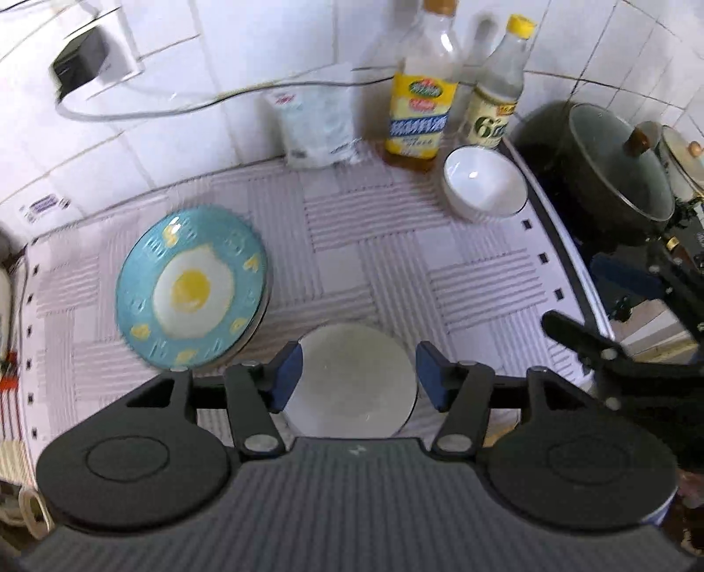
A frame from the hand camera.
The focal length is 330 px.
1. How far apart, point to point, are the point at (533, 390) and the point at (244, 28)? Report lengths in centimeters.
about 40.2 cm
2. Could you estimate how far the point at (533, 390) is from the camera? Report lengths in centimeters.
about 7.9 cm
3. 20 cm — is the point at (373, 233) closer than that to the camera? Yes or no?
no
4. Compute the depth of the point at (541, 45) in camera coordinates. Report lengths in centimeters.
about 36.4 cm
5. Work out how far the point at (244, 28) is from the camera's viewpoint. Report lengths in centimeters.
about 27.6 cm
